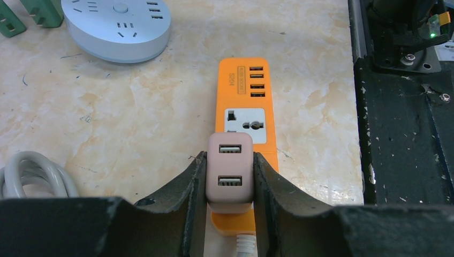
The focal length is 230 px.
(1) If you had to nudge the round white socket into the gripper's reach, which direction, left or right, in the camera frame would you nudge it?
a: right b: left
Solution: a
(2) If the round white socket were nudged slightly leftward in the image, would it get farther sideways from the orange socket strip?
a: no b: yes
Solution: b
